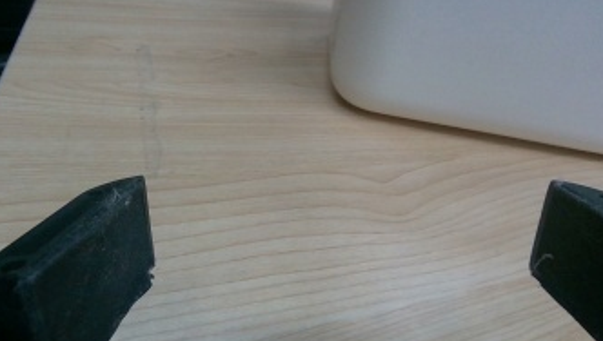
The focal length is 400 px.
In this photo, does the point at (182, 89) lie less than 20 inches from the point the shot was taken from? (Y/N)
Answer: Y
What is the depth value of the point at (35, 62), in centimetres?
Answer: 25.6
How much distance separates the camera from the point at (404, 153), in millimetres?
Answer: 244
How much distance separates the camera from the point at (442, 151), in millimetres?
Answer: 252
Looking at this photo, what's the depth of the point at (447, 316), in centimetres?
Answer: 15.8
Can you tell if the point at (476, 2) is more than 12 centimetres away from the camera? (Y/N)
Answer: Y
